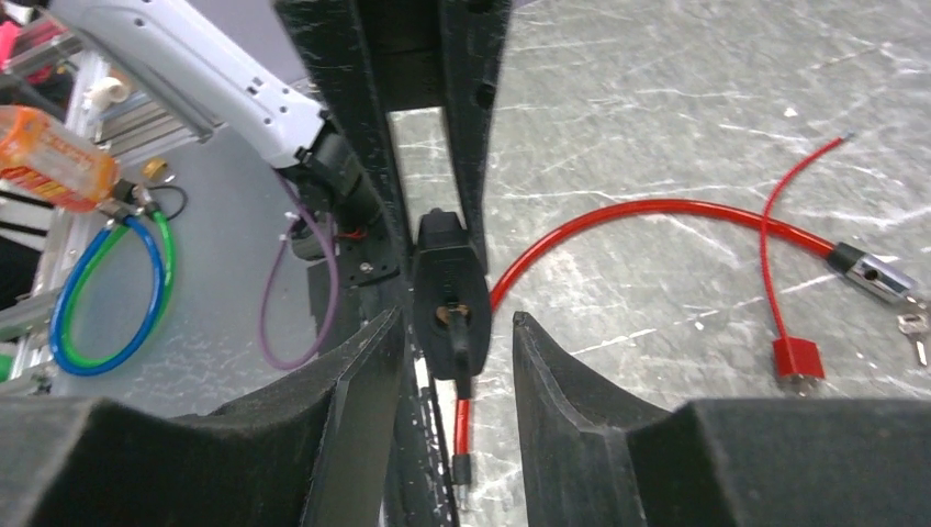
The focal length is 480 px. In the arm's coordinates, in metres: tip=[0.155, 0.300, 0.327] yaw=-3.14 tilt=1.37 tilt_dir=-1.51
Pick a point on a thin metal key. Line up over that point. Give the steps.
Thin metal key: pixel (909, 328)
Spot straight below the gripper: (486, 355)
Offset right in the image ≈ 0.283 m
Offset up in the image ≈ 0.081 m
Image right, in the arm's axes = (cos(yaw), sin(yaw)) = (cos(-3.14), sin(-3.14)) = (-1.000, -0.002)
Image up, in the arm's axes = (-sin(yaw), cos(yaw)) = (0.002, -1.000)
Move = offset right * image right + offset up * image up = 0.283 * (-1.000, -0.002) + 0.081 * (0.002, -1.000) = (-0.283, -0.082) m
Goal = tip + move = (0.155, 0.300) + (-0.283, -0.082) = (-0.128, 0.218) m
Length of the move = sqrt((-0.283)^2 + (-0.082)^2) = 0.295 m
Lined up before the move (within 0.02 m)? 0.295 >= 0.02, so no
